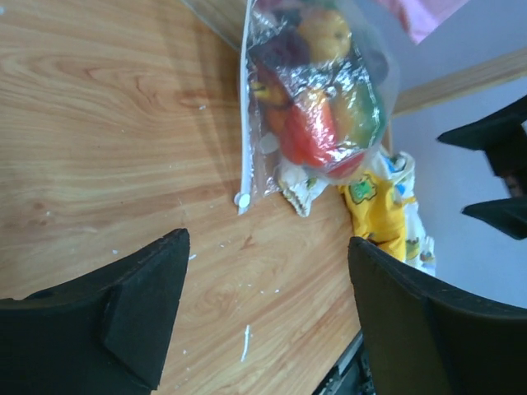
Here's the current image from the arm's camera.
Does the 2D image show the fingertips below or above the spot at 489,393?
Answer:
Above
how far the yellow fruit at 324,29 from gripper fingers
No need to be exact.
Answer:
Roughly 30 cm
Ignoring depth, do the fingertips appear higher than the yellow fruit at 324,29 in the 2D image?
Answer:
No
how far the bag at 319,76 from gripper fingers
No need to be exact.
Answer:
Roughly 23 cm
